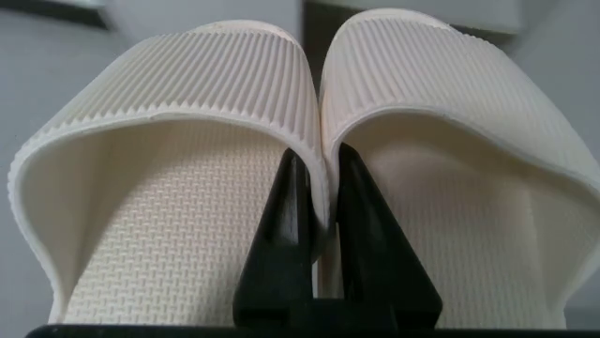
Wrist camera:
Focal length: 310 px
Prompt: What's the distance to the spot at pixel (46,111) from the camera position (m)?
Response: about 0.380 m

